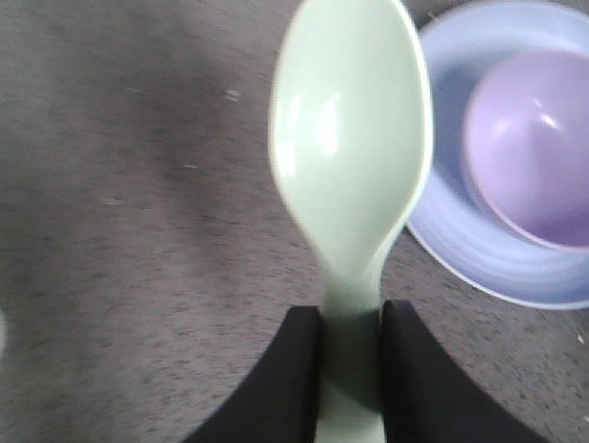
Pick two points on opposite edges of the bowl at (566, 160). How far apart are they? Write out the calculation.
True size ≈ 12.6 cm
Endpoints: (566, 51), (566, 249)
Apparent size = 249 − 51 = 198 px
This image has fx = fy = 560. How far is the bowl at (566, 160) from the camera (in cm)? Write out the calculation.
Distance = focal length × true size ÷ apparent size = 560 × 12.6 ÷ 198 = 35.6 cm
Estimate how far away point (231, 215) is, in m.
0.36
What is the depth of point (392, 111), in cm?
13.4
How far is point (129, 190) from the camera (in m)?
0.35
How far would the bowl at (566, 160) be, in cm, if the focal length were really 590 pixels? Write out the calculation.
Distance = focal length × true size ÷ apparent size = 590 × 12.6 ÷ 198 = 37.5 cm
